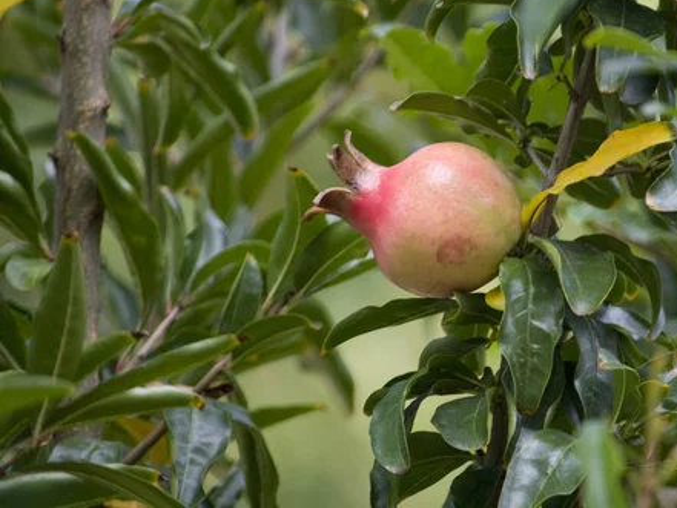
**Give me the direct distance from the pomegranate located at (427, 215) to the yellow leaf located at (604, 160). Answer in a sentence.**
Between the pomegranate located at (427, 215) and the yellow leaf located at (604, 160), the distance is 0.067 m.

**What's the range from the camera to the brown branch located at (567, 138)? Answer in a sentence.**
Relative to the camera, the brown branch located at (567, 138) sits at a depth of 0.646 m.

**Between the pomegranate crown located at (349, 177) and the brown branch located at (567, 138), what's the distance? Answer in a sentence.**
The straight-line distance between the pomegranate crown located at (349, 177) and the brown branch located at (567, 138) is 0.084 m.

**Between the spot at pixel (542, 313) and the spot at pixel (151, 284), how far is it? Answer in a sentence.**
The distance of the spot at pixel (151, 284) from the spot at pixel (542, 313) is about 0.224 m.

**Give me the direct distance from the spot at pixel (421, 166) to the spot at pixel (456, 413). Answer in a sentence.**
Between the spot at pixel (421, 166) and the spot at pixel (456, 413), the distance is 0.092 m.

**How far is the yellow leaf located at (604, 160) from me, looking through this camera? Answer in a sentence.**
Measured from the camera, the yellow leaf located at (604, 160) is 0.606 m away.

